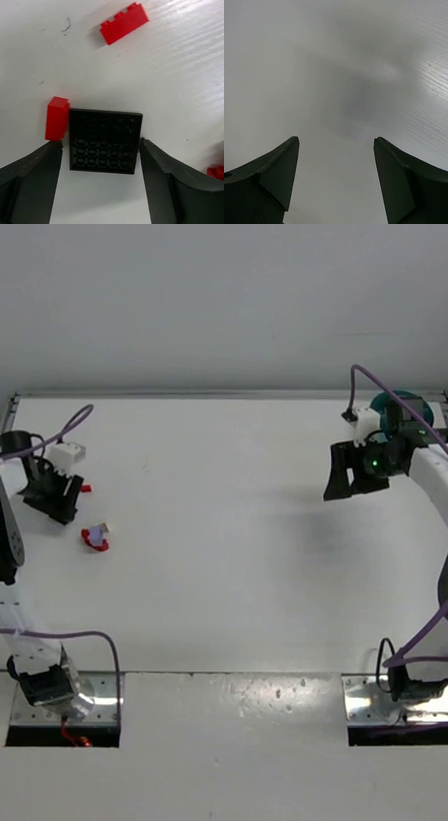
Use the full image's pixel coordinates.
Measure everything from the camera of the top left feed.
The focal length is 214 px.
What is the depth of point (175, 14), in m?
0.116
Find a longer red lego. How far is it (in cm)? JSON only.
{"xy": [123, 23], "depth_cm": 10.6}
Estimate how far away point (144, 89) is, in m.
0.133
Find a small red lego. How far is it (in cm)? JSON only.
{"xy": [57, 118], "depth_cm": 12.8}
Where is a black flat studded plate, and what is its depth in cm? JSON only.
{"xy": [105, 141], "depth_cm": 14.7}
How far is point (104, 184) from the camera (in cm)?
16.5
